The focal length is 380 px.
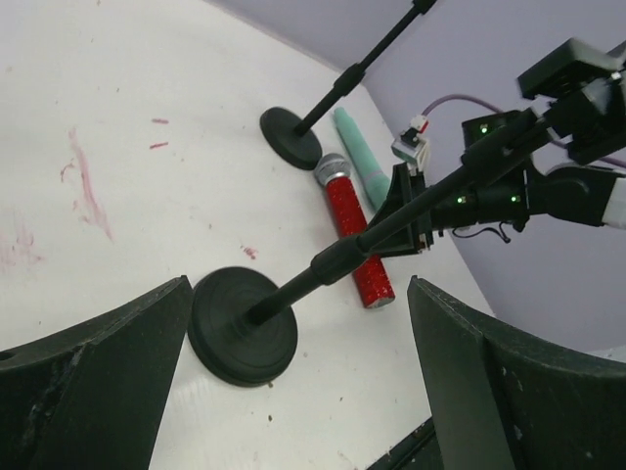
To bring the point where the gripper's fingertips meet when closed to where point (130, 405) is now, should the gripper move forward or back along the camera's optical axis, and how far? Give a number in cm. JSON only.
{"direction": "back", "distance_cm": 4.8}

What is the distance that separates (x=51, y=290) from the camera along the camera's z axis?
25.7 centimetres

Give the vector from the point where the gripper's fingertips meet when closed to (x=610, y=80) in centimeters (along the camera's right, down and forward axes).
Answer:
(13.4, -8.7, 1.5)

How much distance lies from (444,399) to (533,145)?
0.450ft

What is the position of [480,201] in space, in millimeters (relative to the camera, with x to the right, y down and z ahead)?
(190, -44, 438)

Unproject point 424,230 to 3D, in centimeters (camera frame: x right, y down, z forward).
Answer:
(12.7, -1.1, 45.0)

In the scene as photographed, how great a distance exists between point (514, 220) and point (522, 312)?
0.43m

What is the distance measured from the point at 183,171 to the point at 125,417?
13.04 inches

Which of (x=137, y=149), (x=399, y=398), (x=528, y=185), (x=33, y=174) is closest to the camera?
(x=33, y=174)

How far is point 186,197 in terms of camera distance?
0.38m

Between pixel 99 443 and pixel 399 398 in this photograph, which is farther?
pixel 399 398

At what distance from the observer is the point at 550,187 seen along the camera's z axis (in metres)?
0.40

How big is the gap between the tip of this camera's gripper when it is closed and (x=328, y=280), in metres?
0.13

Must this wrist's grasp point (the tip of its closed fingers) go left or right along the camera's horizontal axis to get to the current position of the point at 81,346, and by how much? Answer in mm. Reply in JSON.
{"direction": "left", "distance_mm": 45}

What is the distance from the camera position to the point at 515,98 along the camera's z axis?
2.565 ft

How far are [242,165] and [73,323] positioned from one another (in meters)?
0.27

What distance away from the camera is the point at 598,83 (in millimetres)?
161

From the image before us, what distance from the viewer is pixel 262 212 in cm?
44.8

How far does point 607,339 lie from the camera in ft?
2.28

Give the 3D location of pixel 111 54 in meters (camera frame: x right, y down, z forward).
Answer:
(-0.223, -0.202, 0.413)

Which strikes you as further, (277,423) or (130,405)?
(277,423)

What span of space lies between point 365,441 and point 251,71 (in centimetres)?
54.2

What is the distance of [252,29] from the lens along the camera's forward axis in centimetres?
69.6

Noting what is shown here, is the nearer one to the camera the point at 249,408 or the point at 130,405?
the point at 130,405

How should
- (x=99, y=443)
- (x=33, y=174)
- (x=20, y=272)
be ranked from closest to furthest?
(x=99, y=443) → (x=20, y=272) → (x=33, y=174)

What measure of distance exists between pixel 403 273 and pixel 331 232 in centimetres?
15.5

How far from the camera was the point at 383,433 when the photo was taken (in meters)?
0.40
